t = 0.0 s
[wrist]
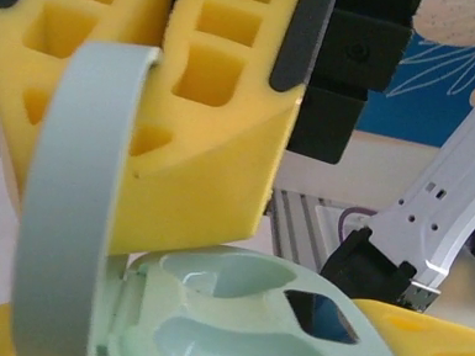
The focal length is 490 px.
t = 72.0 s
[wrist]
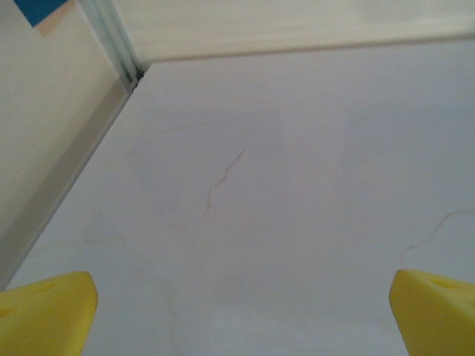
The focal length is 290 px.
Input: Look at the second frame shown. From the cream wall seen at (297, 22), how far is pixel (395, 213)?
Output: 0.332 metres
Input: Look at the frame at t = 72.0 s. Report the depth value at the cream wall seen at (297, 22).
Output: 0.446 metres
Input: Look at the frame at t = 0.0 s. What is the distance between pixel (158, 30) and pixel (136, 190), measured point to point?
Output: 0.044 metres
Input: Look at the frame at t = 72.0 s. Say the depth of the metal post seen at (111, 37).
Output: 0.492 metres
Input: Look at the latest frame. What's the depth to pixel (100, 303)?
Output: 0.257 metres
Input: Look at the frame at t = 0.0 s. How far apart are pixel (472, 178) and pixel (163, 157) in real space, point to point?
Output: 0.379 metres
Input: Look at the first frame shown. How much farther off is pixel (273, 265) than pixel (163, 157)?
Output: 0.021 metres
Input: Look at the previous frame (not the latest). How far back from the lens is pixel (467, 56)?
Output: 0.670 metres
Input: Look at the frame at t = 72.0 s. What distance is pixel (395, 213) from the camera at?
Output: 0.261 metres
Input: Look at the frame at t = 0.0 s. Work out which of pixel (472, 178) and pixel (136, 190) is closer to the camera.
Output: pixel (136, 190)
